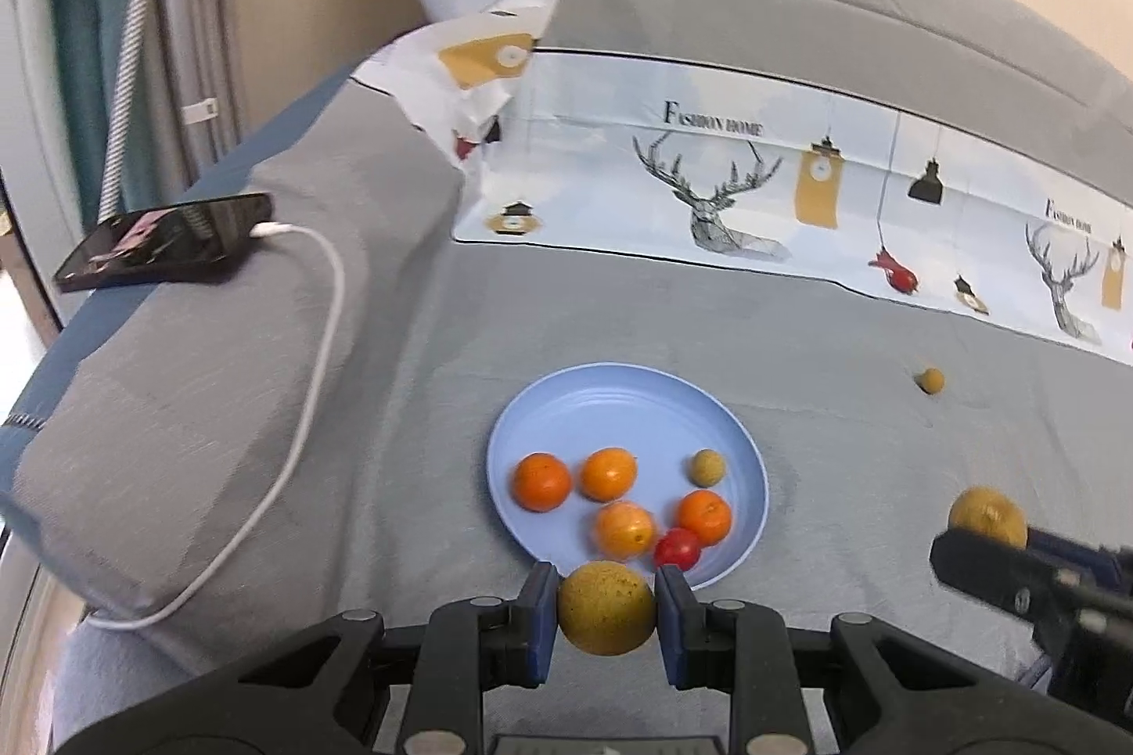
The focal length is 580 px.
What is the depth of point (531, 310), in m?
0.51
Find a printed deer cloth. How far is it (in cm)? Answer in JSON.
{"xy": [632, 156], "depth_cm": 64.9}
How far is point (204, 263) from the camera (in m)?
0.24
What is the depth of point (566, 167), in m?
0.65
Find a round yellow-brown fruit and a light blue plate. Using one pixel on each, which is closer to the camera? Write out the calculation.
Round yellow-brown fruit: pixel (606, 607), depth ~ 12.6 cm
Light blue plate: pixel (580, 410), depth ~ 42.9 cm
Comparison: 12.6 < 42.9
Answer: round yellow-brown fruit
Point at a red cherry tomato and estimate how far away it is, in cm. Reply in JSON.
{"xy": [680, 548], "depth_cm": 35.1}
